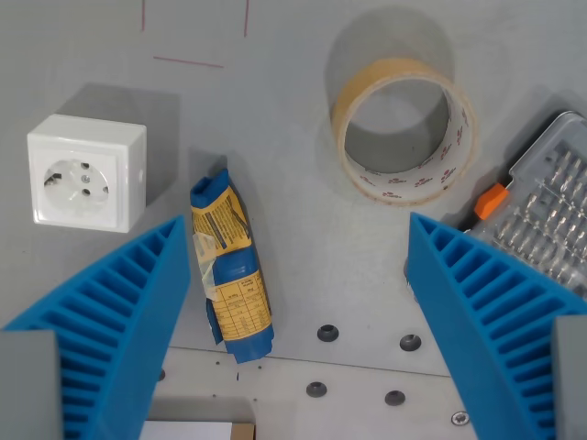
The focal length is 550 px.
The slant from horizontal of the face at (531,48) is 0°.
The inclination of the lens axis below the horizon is 65°.
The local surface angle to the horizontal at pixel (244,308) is 11°.
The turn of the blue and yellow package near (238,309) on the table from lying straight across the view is 79°.
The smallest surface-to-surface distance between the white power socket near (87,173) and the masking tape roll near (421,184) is 0.124 m.
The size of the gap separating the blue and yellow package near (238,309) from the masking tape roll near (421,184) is 0.078 m.
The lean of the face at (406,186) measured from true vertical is 0°.
